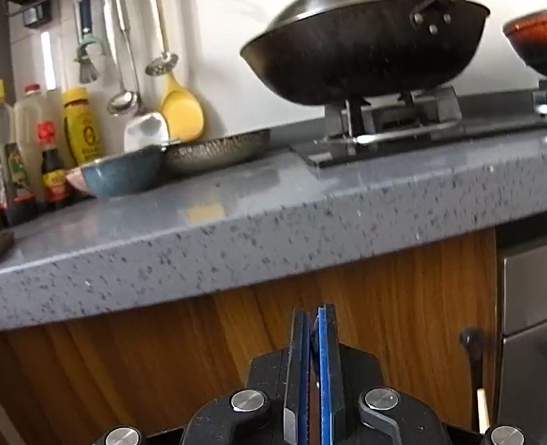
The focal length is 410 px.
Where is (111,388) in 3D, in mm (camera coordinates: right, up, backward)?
(-135, -133, -292)

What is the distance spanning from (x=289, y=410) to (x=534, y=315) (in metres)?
0.314

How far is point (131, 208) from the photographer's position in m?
0.394

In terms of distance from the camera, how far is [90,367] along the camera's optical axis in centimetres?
28.7

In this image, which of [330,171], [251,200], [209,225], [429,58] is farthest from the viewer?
[429,58]

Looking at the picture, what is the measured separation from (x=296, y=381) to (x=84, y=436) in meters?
0.326

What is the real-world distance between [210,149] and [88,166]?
0.587 ft

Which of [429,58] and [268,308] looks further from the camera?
[429,58]

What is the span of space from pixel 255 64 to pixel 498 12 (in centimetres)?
66.3

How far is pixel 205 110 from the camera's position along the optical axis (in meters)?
0.791

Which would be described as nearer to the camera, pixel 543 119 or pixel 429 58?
pixel 543 119

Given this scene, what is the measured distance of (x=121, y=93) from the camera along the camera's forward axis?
736mm

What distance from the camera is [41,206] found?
2.097ft

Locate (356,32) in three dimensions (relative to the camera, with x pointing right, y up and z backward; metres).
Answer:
(0.084, 0.201, -0.389)

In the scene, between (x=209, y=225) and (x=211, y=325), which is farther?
(x=211, y=325)

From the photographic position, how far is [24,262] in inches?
9.59

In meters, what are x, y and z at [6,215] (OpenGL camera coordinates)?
(-0.447, 0.012, -0.569)

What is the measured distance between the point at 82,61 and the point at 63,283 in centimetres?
63.3

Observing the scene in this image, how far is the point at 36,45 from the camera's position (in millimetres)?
734

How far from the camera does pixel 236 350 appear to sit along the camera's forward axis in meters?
0.287

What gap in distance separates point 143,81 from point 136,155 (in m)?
0.308

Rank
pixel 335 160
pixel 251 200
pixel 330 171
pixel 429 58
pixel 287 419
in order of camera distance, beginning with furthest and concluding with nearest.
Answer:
pixel 429 58 → pixel 335 160 → pixel 330 171 → pixel 251 200 → pixel 287 419

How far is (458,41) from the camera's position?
412 millimetres
